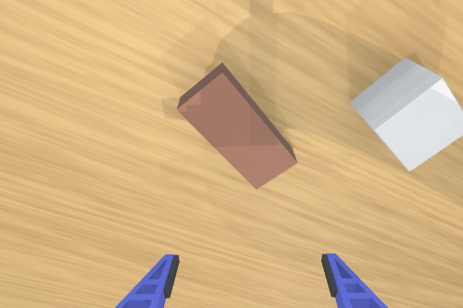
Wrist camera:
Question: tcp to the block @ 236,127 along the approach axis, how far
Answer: 112 millimeters.

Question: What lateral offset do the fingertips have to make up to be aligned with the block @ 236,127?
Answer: Left by 10 millimeters.

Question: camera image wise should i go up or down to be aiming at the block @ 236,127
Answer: Up.

